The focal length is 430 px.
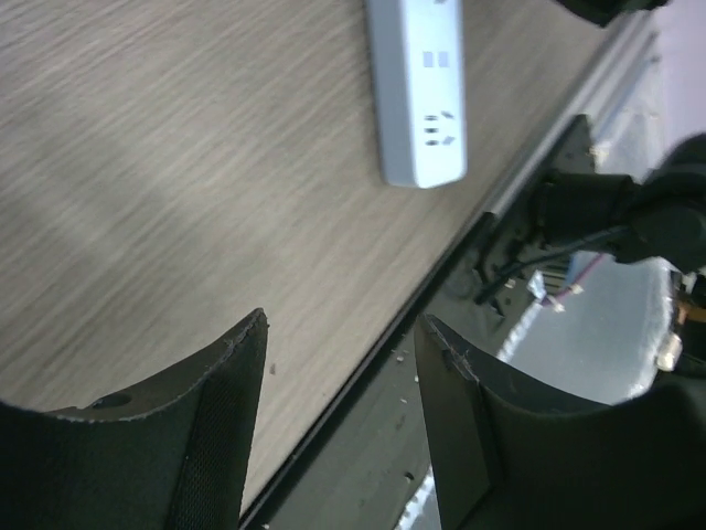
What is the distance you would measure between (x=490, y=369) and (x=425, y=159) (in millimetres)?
159

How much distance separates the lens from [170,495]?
2.63 inches

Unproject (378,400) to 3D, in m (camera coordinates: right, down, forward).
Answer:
(0.016, 0.085, 0.278)

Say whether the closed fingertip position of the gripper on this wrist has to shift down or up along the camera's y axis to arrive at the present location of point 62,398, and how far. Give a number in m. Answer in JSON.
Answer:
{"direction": "down", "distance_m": 0.030}

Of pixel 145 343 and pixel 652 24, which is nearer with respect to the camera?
pixel 145 343

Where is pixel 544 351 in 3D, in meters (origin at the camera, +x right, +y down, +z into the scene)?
(0.192, 0.085, 0.435)

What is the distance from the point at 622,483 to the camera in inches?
1.77

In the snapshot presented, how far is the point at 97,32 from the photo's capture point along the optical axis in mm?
149

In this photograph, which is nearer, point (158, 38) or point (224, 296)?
point (158, 38)

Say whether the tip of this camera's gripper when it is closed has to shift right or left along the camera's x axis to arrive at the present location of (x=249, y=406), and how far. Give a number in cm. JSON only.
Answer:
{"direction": "left", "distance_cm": 2.6}

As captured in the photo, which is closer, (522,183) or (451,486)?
(451,486)

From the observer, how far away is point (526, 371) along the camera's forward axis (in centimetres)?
41.5

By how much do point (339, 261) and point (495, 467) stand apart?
0.174m

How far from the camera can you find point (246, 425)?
0.118 meters

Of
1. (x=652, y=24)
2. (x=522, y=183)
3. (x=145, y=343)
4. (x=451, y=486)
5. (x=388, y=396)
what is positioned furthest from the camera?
(x=652, y=24)

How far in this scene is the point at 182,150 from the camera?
17.4 cm

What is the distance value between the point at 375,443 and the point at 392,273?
4.40 inches

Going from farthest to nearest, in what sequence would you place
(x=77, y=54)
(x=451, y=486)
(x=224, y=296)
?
(x=224, y=296) > (x=77, y=54) > (x=451, y=486)

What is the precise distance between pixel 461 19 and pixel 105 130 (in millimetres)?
225

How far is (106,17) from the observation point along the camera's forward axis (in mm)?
150

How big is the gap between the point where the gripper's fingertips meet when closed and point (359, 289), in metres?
0.103

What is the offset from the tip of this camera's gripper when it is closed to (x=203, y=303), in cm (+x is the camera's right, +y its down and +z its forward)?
(-6.3, -0.3, 4.1)

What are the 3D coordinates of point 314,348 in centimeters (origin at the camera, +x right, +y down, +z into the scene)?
(-2.1, 4.4, 23.7)

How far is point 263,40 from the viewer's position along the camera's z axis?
0.621 feet

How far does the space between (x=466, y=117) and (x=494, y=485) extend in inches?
10.41

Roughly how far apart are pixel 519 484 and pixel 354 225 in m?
0.189

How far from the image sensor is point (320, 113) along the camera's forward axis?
8.46 inches
